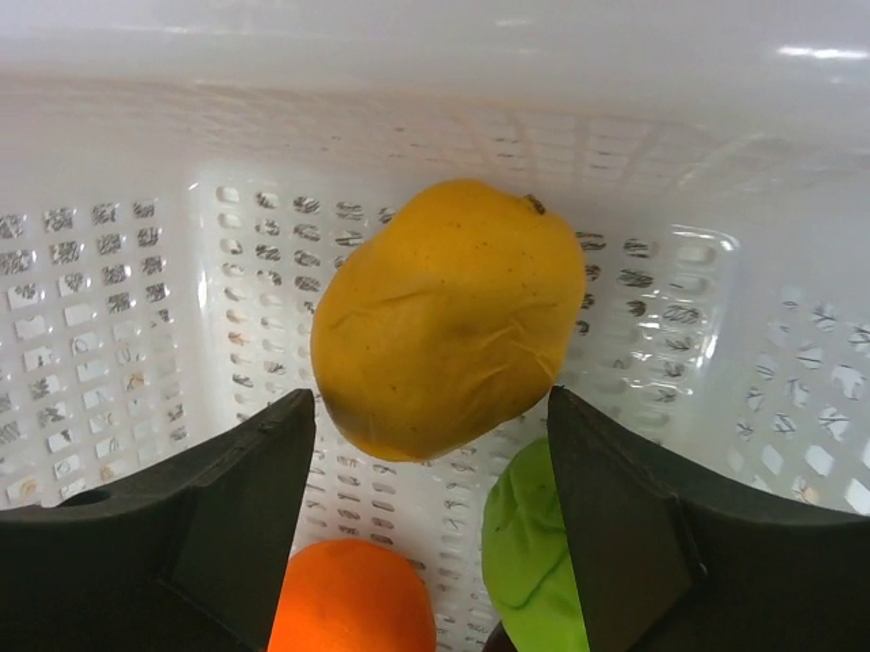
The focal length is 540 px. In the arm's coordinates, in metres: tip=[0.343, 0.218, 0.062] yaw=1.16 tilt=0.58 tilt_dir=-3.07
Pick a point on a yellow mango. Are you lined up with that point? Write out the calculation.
Yellow mango: pixel (442, 332)
Spot straight below the gripper: (430, 400)
Error right in the image ≈ 0.007 m
Error up in the image ≈ 0.026 m
Image right, in the arm's axes = (cos(yaw), sin(yaw)) = (cos(1.16), sin(1.16)) = (0.399, 0.917)
Image up, in the arm's axes = (-sin(yaw), cos(yaw)) = (-0.917, 0.399)
Move = error right × image right + error up × image up = 0.007 × (0.399, 0.917) + 0.026 × (-0.917, 0.399) = (-0.021, 0.017) m
New position = tip + move = (0.343, 0.218) + (-0.021, 0.017) = (0.322, 0.235) m
Length of the move = √((-0.021)² + 0.017²) = 0.027 m
Lined up (within 0.02 m)? 0.027 ≥ 0.02, so no
